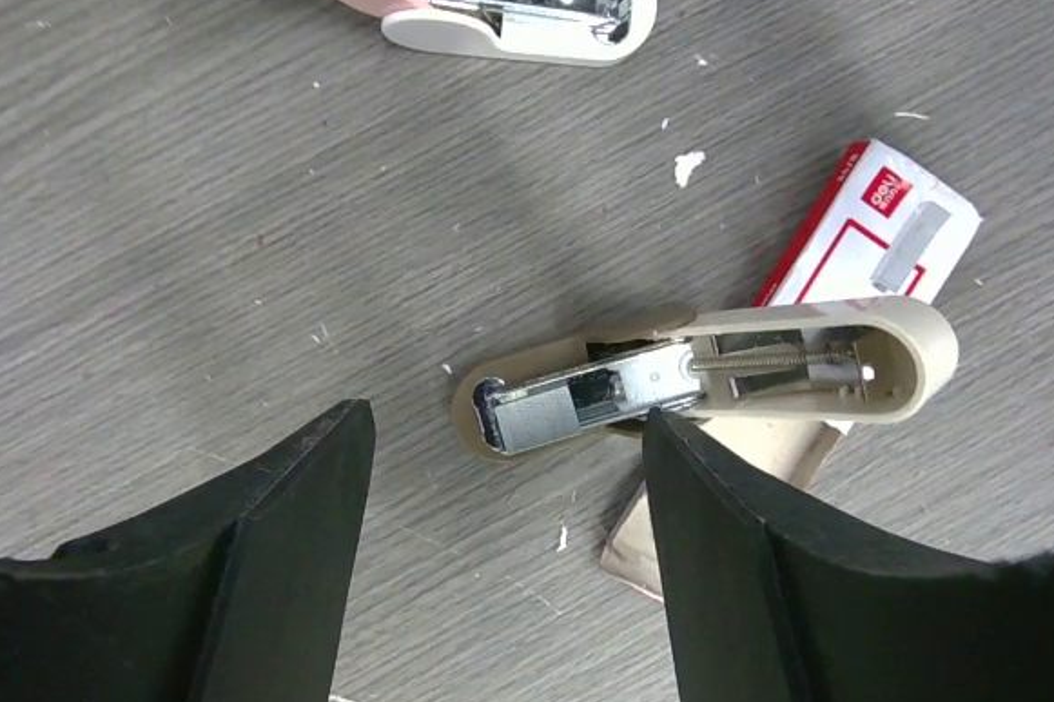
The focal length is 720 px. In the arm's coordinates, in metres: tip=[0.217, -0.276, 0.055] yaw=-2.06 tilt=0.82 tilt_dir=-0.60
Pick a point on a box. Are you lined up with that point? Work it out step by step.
Box: pixel (888, 227)
Where the gripper would land if lowered straight down: (491, 397)
Offset right in the picture ≈ 0.102 m
Offset up in the picture ≈ 0.044 m
Picture right, in the arm's axes = (cos(yaw), sin(yaw)) = (cos(-2.06), sin(-2.06)) = (-0.470, -0.883)
Picture up, in the arm's axes = (-sin(yaw), cos(yaw)) = (0.883, -0.470)
Move = offset right × picture right + offset up × picture up = 0.102 × (-0.470, -0.883) + 0.044 × (0.883, -0.470) = (-0.009, -0.111) m
New position = tip + move = (0.217, -0.276) + (-0.009, -0.111) = (0.208, -0.387) m
Distance to move = √((-0.009)² + (-0.111)²) = 0.111 m
Lined up (within 0.02 m)? 0.111 ≥ 0.02, so no
